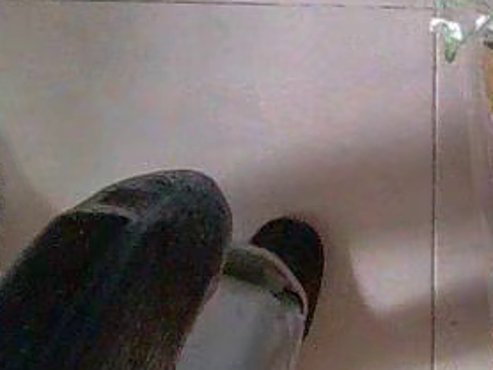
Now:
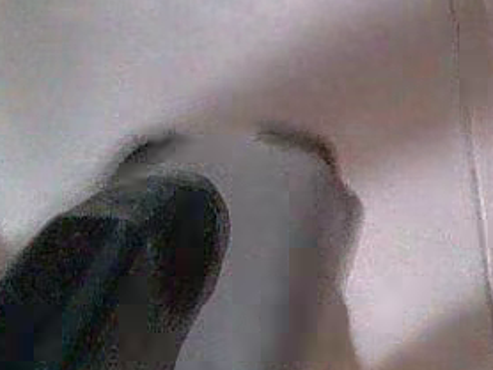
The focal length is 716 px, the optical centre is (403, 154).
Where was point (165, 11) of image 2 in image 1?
[183, 107]
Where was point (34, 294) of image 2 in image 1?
on the gripper
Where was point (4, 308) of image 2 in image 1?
on the gripper
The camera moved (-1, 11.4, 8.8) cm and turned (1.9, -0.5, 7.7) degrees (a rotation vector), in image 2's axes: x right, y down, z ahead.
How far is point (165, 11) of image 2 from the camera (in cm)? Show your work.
Same point in image 1: (183, 107)
Lens distortion: small
Corrected for the turn = (183, 107) rotated by (-1.9, 0.5, -7.7) degrees = (187, 160)
Parallax in y = 160 - 11 = 149 px
Pixels from centre = 160 - 154 = 6 px
Depth = (focal length · move down - pixels from centre · move ahead) / parallax = (716 · 11.4 - 6 · 8.8) / 149 = (8162.4 - 52.8) / 149 = 8109.6 / 149 = 54.4 cm
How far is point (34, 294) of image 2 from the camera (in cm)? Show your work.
Same point in image 1: it moves with the camera, so can't triangulate
Estimated depth ≈ 6.6 cm
